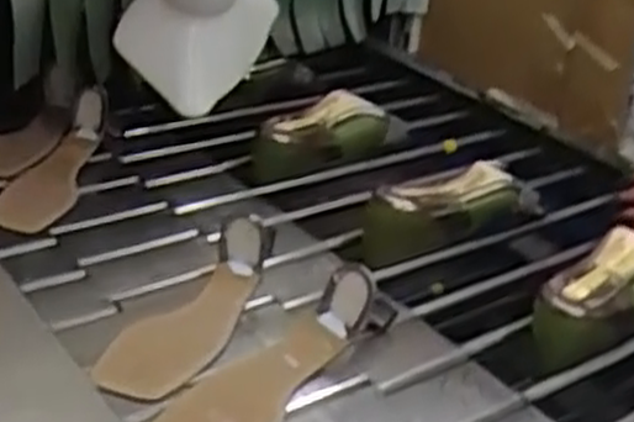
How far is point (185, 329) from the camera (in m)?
0.791
